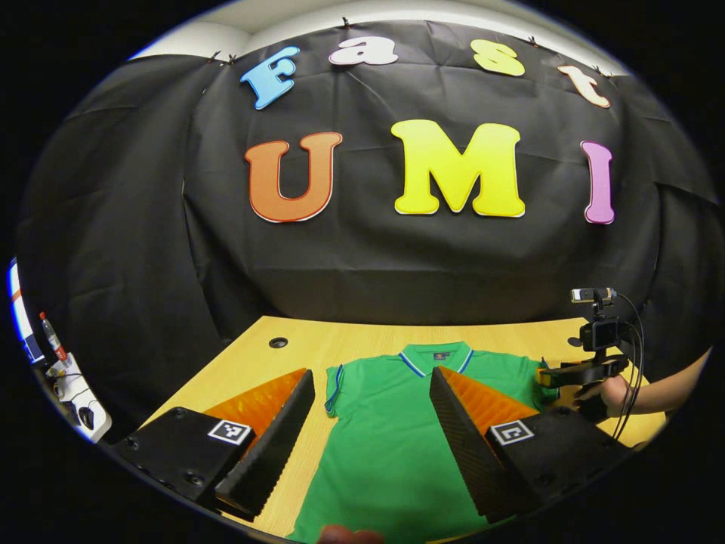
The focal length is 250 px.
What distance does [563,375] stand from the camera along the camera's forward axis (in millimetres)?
235

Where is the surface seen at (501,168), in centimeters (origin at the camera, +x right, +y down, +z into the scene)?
(34.5, -30.0, 48.6)

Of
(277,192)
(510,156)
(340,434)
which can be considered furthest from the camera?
(277,192)

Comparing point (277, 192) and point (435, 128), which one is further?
point (277, 192)

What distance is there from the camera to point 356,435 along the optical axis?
0.289m

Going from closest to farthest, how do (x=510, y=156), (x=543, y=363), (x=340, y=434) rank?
(x=340, y=434) < (x=543, y=363) < (x=510, y=156)

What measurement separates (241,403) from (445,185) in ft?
1.980

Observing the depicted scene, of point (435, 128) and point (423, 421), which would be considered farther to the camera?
point (435, 128)

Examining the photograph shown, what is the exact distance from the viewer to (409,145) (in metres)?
0.526

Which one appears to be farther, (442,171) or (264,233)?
(264,233)

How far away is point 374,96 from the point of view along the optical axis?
1.672 feet

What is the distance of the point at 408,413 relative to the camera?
0.330 m

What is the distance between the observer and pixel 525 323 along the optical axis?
57.7 cm

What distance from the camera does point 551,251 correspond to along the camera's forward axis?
1.654 ft

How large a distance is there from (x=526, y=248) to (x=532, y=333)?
10.33 inches

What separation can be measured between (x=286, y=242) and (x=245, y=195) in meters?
0.227

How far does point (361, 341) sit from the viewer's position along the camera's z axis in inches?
23.08

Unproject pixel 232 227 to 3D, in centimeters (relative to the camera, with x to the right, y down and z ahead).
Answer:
(-40.2, -15.6, 65.5)

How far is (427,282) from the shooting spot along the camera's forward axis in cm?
60.9

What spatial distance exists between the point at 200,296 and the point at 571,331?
115.5cm

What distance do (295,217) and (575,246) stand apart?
2.646ft

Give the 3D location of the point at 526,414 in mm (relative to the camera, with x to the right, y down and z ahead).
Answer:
(73, 75, 73)

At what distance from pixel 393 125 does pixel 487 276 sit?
520mm
